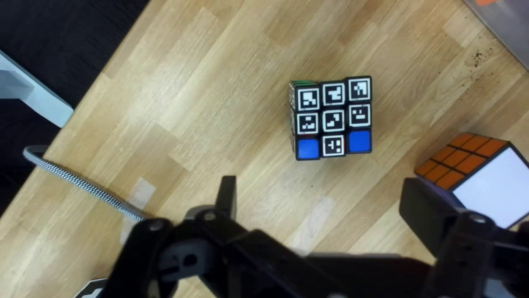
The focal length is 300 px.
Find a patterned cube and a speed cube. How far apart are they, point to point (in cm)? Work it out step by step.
Patterned cube: at (476, 171), depth ≈ 22.5 cm
Speed cube: at (329, 104), depth ≈ 21.7 cm
Difference across the image ≈ 12.1 cm
Depth difference = 22.5 - 21.7 = 0.8 cm
Straight-line distance = √(difference across the image² + depth difference²) = √(12.1² + 0.8²) = 12.1 cm
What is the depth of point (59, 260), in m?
0.307
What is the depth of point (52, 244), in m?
0.304
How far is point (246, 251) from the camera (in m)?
0.088
